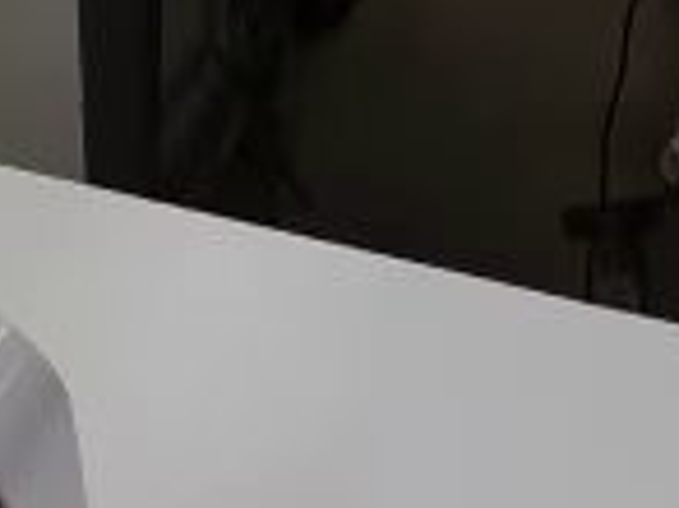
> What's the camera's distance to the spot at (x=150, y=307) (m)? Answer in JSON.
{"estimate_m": 0.61}
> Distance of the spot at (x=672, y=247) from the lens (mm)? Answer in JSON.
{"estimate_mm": 1942}
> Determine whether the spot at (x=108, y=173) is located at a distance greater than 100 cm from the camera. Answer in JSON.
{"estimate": true}
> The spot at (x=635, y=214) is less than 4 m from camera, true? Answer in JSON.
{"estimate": true}
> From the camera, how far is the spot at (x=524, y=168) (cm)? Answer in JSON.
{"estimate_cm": 200}
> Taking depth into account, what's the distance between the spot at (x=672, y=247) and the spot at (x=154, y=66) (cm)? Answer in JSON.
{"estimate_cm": 85}
